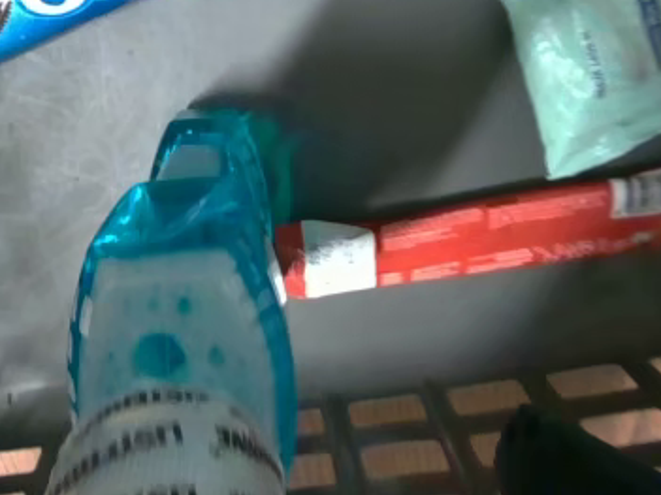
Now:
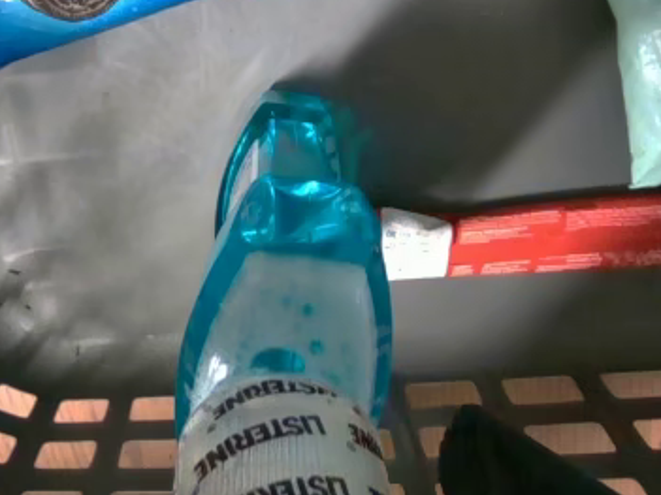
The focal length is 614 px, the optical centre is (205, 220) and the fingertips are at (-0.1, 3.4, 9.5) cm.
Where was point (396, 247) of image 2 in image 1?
[321, 260]
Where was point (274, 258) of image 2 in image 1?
[133, 263]
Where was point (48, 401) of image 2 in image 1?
out of view
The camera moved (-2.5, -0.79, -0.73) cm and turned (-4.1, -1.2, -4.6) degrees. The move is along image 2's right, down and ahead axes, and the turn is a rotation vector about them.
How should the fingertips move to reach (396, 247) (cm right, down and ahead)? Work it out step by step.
Match in image 1: (321, 260)
Lens distortion: small
Without the rotation = (321, 260) rotated by (4.1, 1.2, 4.6) degrees = (332, 226)
Parallax in x = 332 - 396 = -64 px
Pixels from centre = 332 - 205 = 127 px
Depth = (focal length × move right - pixels from centre × move ahead) / parallax = (614 × (-2.5) - 127 × (-0.73)) / (-64) = (-1535 - (-92.71)) / (-64) = -1442.29 / (-64) = 22.5 cm
Right of the camera = (x - centre x) × depth / focal length = (396 - 205) × 22.5 / 614 = 7.0 cm
Down from the camera = (y - centre y) × depth / focal length = (247 - 220) × 22.5 / 614 = 1.0 cm
Offset = (right, down, depth) - fingertips = (7.0, 1.0, 22.5) - (-0.1, 3.4, 9.5) = (7.1, -2.4, 13.0) cm
Would closing now pinch that exact spot? no
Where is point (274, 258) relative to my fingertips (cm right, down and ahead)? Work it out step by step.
Match in image 1: (133, 263)
Lens distortion: small
Without the rotation = (133, 263) rotated by (4.1, 1.2, 4.6) degrees = (145, 214)
Parallax in x = 145 - 274 = -129 px
Pixels from centre = 145 - 205 = -60 px
Depth = (focal length × move right - pixels from centre × move ahead) / parallax = (614 × (-2.5) - (-60) × (-0.73)) / (-129) = (-1535 - 43.8) / (-129) = -1578.8 / (-129) = 12.2 cm
Right of the camera = (x - centre x) × depth / focal length = (274 - 205) × 12.2 / 614 = 1.4 cm
Down from the camera = (y - centre y) × depth / focal length = (258 - 220) × 12.2 / 614 = 0.8 cm
Offset = (right, down, depth) - fingertips = (1.4, 0.8, 12.2) - (-0.1, 3.4, 9.5) = (1.5, -2.6, 2.7) cm
Would closing now pinch that exact spot? no
